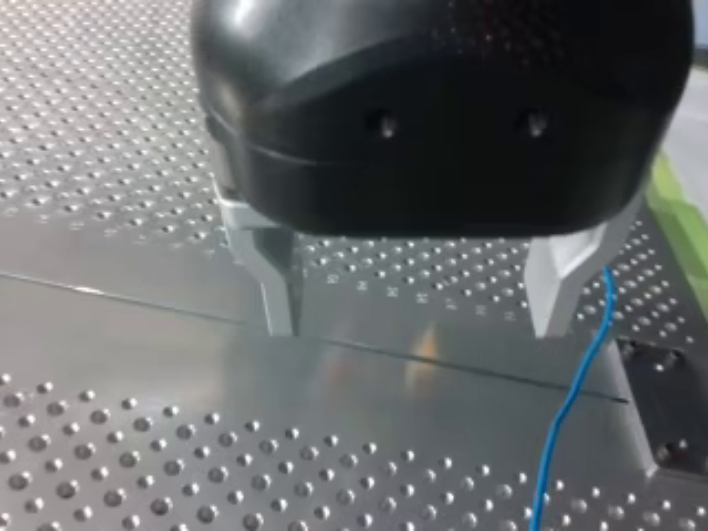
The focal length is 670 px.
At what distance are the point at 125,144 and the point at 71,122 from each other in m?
0.045

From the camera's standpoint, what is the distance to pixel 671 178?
2.150 feet

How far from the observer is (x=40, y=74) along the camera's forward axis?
549mm

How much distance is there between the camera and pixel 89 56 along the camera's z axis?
59.0cm

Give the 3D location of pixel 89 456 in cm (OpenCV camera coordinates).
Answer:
(-11.8, 8.6, 30.2)

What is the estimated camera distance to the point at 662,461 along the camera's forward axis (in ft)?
1.198

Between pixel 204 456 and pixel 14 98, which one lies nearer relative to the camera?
pixel 204 456

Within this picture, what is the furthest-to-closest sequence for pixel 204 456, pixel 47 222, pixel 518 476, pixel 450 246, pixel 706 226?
pixel 706 226
pixel 450 246
pixel 47 222
pixel 518 476
pixel 204 456

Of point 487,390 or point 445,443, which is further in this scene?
point 487,390

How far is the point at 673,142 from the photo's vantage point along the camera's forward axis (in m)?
0.737

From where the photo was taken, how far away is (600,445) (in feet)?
1.218

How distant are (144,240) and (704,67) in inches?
35.33

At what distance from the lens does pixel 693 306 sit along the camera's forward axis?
495 millimetres

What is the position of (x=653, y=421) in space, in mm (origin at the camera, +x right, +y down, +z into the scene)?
(175, 91, 387)

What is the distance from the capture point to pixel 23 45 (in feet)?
1.898

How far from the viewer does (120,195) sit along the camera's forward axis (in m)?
0.451

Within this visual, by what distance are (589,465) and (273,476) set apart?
17.1 cm

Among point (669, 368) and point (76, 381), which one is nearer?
point (76, 381)

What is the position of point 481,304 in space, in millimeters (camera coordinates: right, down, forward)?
(85, 26, 444)

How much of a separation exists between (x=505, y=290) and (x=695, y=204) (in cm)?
28.0

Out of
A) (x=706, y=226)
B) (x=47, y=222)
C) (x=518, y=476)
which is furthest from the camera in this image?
(x=706, y=226)

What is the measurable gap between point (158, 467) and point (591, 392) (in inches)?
9.95

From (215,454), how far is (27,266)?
0.531 ft
